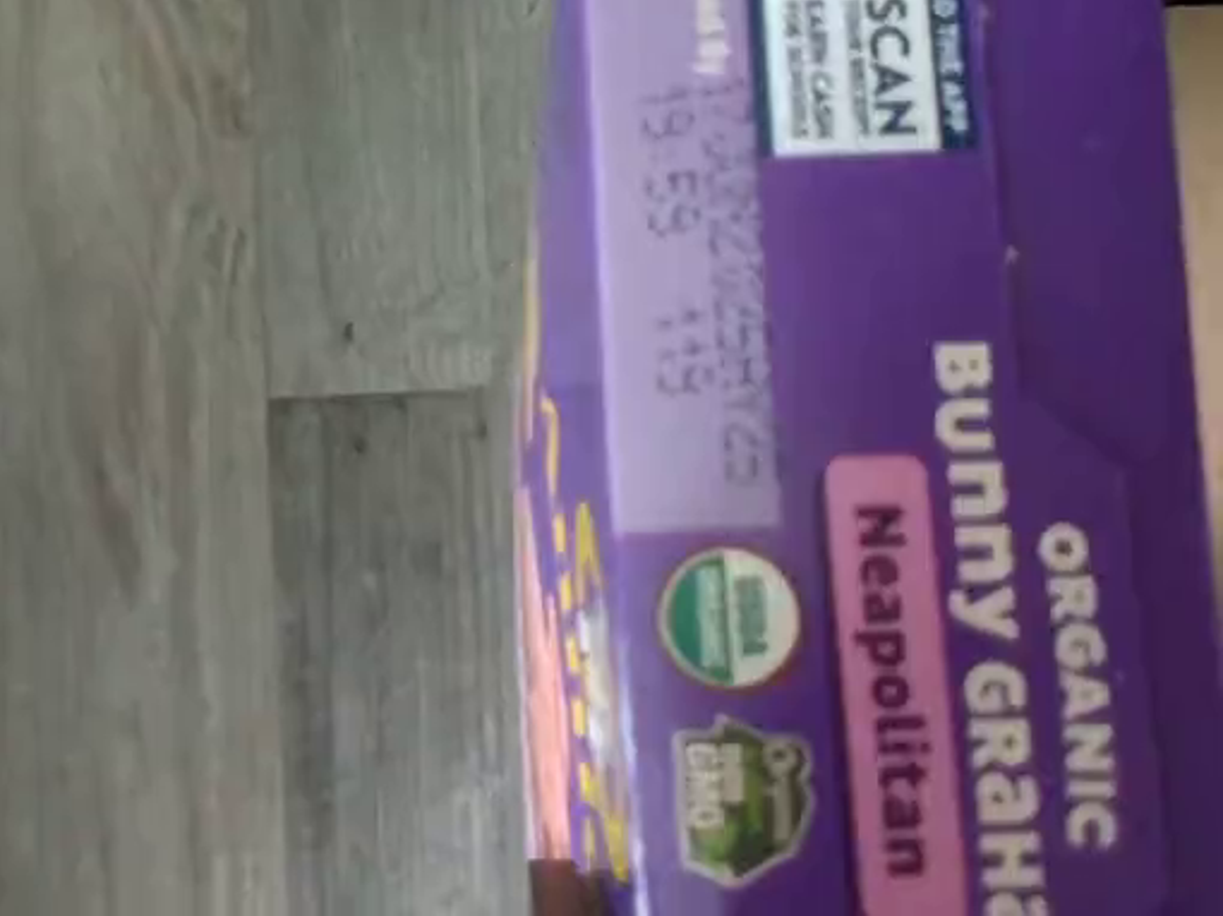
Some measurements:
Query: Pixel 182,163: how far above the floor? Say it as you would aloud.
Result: zero inches
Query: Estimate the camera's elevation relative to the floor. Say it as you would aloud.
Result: twenty-one inches
